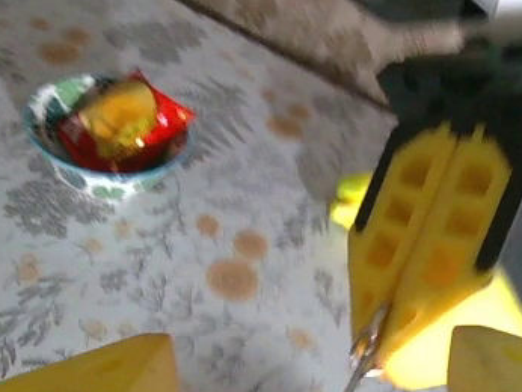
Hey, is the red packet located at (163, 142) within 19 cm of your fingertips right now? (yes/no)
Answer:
No.
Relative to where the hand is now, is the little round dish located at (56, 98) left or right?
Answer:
Left.
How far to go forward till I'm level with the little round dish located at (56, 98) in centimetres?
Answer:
36.2 cm.
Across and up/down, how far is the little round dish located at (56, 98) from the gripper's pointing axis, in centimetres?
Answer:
Left by 19.6 cm, down by 9.8 cm.
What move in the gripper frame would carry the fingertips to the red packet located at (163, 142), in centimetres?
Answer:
Left by 11.2 cm, down by 13.1 cm, forward by 35.1 cm.
